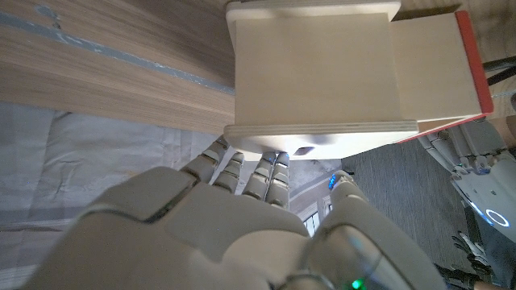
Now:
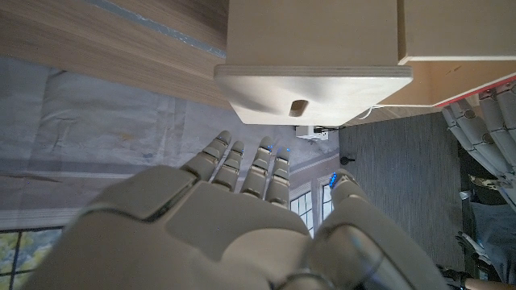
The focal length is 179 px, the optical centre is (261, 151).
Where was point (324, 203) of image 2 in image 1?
hidden
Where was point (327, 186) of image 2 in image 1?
hidden
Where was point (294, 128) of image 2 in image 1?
hidden
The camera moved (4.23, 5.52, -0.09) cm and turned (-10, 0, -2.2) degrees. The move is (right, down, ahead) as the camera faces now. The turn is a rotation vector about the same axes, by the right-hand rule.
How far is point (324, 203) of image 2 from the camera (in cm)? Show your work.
Match in image 1: hidden, so can't triangulate
Depth by eye ≈ 87.1 cm
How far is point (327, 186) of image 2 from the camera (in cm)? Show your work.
Match in image 1: hidden, so can't triangulate
Depth by eye ≈ 89.7 cm
